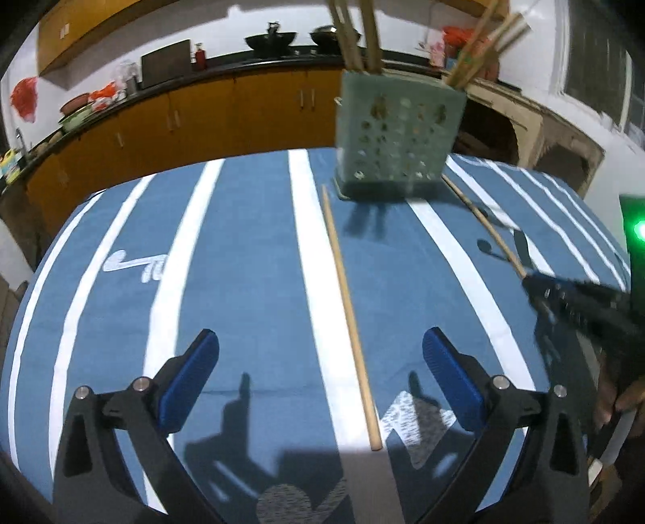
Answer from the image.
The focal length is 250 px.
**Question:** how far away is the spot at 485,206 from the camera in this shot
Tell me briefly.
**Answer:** Maybe 28.1 cm.

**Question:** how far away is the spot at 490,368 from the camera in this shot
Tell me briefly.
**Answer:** Maybe 13.9 cm.

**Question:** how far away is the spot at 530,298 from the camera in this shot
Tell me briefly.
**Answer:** Maybe 17.8 cm.

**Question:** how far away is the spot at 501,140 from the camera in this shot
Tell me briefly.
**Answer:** Maybe 106.6 cm.

